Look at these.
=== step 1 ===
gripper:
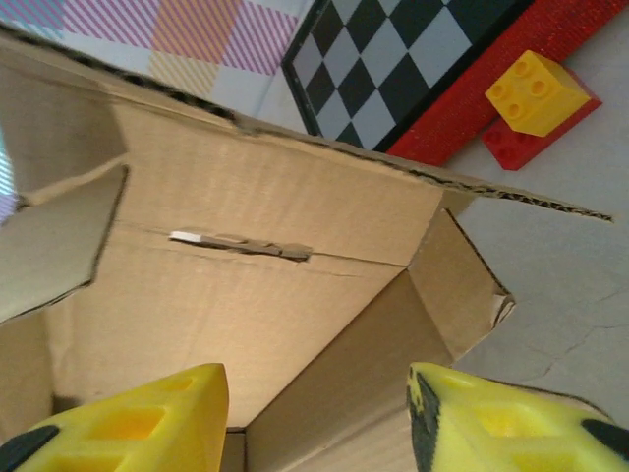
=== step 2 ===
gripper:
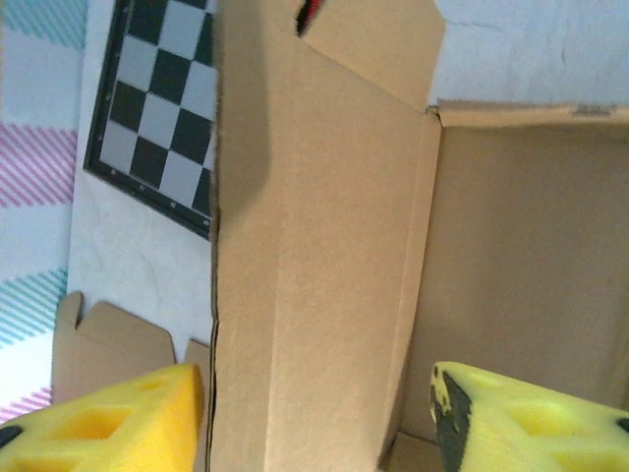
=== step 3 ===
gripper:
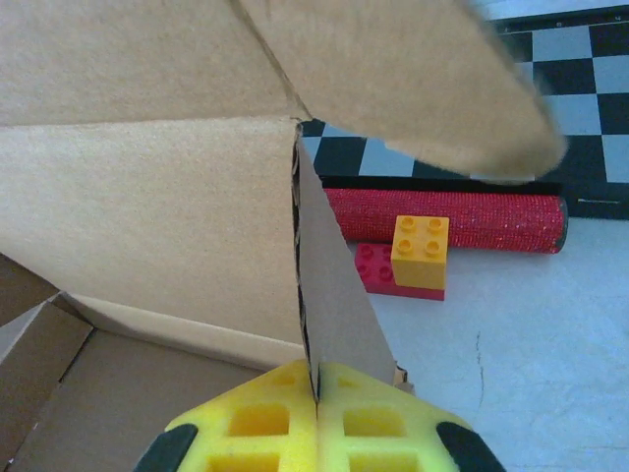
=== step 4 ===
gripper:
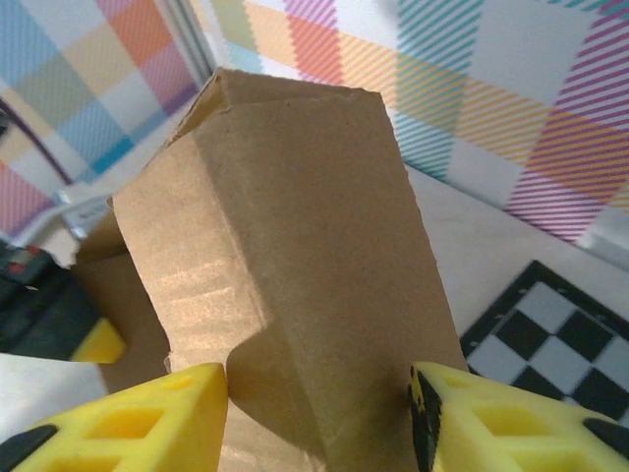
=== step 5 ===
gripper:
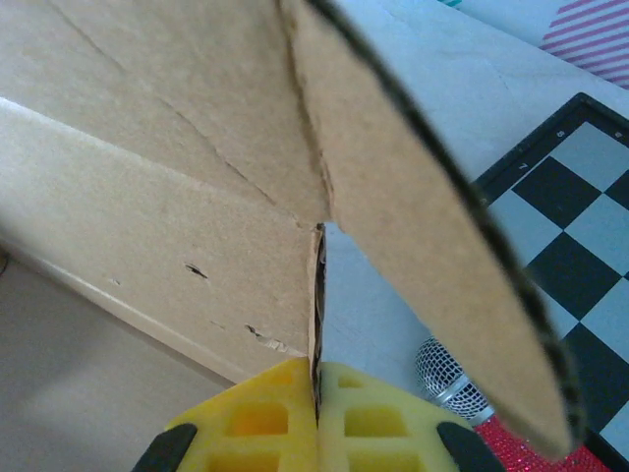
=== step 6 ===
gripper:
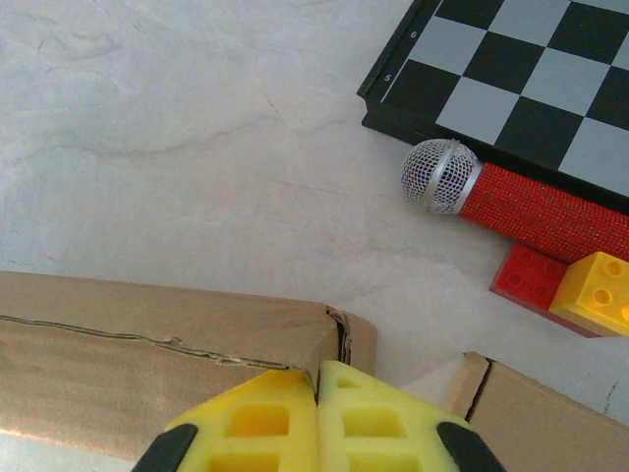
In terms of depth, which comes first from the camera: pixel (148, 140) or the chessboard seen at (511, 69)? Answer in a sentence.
Looking at pixel (148, 140) and the chessboard seen at (511, 69), the camera sits closer to the chessboard seen at (511, 69).
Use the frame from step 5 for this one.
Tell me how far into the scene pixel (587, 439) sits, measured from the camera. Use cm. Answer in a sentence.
From where the picture was taken, pixel (587, 439) is about 19.3 centimeters away.
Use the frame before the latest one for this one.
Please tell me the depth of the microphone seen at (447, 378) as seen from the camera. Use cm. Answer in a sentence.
The microphone seen at (447, 378) lies at roughly 20.3 centimeters from the camera.
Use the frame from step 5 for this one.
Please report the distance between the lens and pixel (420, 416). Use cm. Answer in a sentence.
Along the camera's viewing axis, pixel (420, 416) is 6.6 centimeters out.
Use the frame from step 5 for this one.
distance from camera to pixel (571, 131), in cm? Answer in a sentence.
Pixel (571, 131) is at a depth of 26.3 centimeters.
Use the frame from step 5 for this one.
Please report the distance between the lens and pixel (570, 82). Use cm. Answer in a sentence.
From where the picture was taken, pixel (570, 82) is about 33.1 centimeters away.
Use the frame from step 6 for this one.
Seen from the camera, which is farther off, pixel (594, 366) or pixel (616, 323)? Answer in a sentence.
Of pixel (594, 366) and pixel (616, 323), the one with the larger depth is pixel (594, 366).
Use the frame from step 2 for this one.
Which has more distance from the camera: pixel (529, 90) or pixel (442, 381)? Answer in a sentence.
Of the two, pixel (442, 381) and pixel (529, 90), the farther is pixel (529, 90).
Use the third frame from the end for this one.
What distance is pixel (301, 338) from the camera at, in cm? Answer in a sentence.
Along the camera's viewing axis, pixel (301, 338) is 8.0 centimeters out.
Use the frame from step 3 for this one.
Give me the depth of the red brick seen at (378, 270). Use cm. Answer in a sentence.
The depth of the red brick seen at (378, 270) is 26.8 centimeters.
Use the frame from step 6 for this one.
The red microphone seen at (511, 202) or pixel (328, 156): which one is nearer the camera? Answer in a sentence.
From the camera's viewpoint, the closer of the red microphone seen at (511, 202) and pixel (328, 156) is the red microphone seen at (511, 202).
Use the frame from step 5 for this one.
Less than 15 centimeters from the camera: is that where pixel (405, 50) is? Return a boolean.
False
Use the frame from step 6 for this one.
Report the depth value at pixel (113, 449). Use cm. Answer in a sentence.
Pixel (113, 449) is at a depth of 12.3 centimeters.
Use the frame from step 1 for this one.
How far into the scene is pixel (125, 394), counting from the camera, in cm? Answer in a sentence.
Pixel (125, 394) appears at a camera distance of 7.5 centimeters.
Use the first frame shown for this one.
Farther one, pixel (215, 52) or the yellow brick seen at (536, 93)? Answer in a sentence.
As for pixel (215, 52) and the yellow brick seen at (536, 93), the farther away is pixel (215, 52).
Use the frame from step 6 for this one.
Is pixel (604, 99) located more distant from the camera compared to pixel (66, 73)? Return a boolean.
False
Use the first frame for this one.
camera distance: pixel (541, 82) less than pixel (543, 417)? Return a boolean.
False
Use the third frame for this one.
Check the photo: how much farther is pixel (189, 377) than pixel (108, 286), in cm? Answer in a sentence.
Pixel (189, 377) sits deeper in the scene than pixel (108, 286), by 6.0 centimeters.
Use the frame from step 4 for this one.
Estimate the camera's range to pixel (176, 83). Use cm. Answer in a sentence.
The camera depth at pixel (176, 83) is 74.6 centimeters.
